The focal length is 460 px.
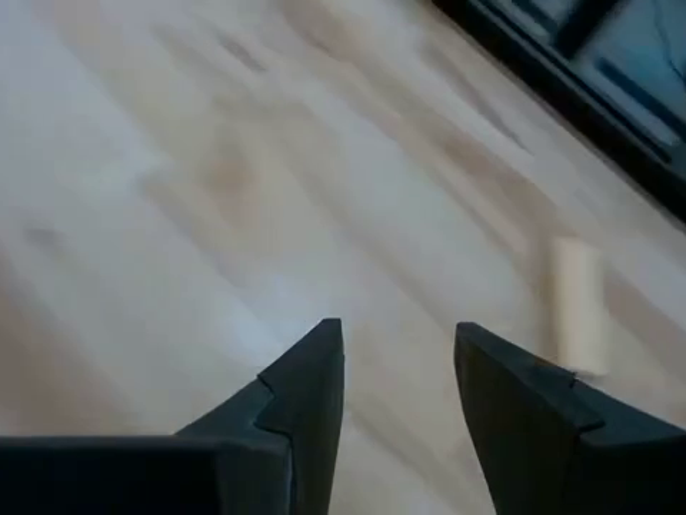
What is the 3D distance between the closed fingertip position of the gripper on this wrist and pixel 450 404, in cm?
14.2

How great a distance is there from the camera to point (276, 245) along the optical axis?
256 millimetres

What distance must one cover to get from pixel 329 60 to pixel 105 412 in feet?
0.82

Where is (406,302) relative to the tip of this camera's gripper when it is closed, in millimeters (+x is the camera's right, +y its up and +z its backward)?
(20, -6, -144)

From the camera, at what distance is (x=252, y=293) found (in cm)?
24.3

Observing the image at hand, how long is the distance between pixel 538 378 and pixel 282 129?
0.25 m

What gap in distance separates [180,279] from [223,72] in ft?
0.47

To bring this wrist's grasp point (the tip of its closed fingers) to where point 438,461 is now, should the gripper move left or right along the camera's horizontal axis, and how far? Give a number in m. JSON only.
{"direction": "right", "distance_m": 0.031}

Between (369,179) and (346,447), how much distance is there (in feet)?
0.50

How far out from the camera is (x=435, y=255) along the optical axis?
267 mm

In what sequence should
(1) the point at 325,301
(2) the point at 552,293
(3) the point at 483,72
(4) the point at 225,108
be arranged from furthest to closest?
(3) the point at 483,72
(4) the point at 225,108
(2) the point at 552,293
(1) the point at 325,301

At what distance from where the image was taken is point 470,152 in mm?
302

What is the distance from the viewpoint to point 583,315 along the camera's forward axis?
26.4cm

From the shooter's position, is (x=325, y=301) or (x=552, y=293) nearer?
(x=325, y=301)

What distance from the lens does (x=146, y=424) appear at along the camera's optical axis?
212 mm

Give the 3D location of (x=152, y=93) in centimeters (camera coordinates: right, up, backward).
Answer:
(-11.6, 9.9, -28.6)

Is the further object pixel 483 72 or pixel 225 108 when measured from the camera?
pixel 483 72

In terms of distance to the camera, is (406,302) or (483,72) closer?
(406,302)

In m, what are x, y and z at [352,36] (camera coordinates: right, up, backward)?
(0.007, 0.157, -0.330)

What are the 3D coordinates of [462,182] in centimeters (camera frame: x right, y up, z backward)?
(7.5, 4.7, -29.1)

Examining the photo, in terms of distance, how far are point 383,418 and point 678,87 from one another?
358 mm

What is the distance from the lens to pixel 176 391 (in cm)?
21.9

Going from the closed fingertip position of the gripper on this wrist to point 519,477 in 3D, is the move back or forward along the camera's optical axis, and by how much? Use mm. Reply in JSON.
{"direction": "back", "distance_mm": 37}

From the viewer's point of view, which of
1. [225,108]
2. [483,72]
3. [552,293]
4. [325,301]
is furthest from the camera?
[483,72]

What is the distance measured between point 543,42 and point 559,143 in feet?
0.27

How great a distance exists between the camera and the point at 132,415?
0.21 metres

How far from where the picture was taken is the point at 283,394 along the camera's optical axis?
0.07m
